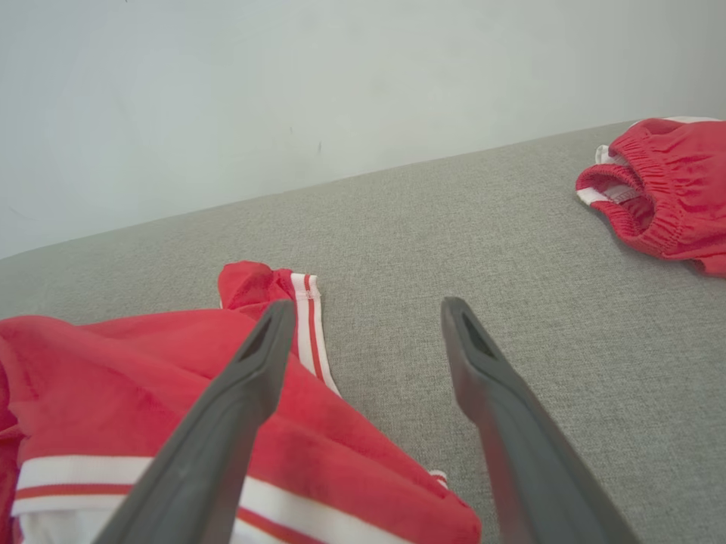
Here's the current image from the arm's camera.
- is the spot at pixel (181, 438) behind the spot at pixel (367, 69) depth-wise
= no
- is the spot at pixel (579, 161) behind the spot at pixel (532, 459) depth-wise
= yes
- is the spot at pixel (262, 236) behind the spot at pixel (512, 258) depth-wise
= yes
